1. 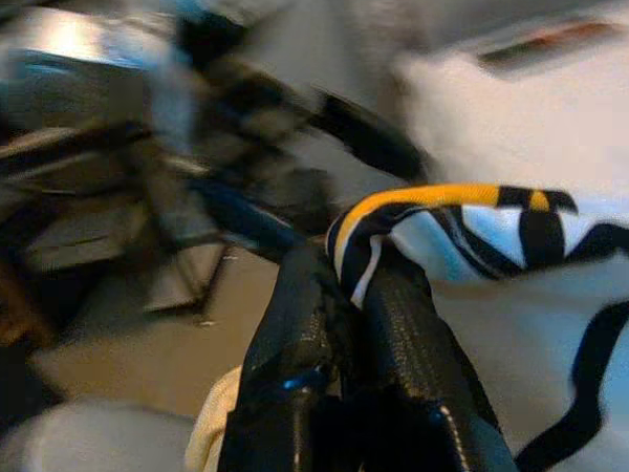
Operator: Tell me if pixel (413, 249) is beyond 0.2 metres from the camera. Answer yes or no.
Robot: no
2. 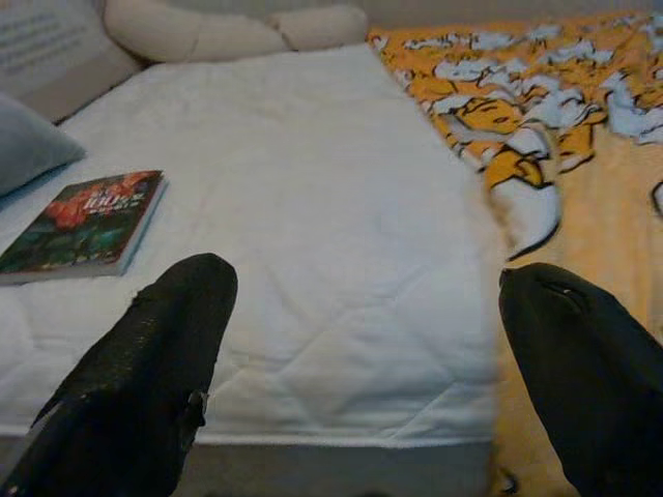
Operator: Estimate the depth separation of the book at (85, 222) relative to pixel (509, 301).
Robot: 0.417 metres
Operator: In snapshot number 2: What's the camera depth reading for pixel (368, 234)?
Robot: 0.475 metres
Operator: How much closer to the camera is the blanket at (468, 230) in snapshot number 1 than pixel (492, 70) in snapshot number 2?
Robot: 0.793 metres
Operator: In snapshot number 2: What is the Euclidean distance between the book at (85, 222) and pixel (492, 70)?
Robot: 0.798 metres
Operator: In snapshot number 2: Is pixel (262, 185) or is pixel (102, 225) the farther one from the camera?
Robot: pixel (262, 185)
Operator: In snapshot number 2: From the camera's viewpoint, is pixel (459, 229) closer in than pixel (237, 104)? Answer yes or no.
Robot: yes
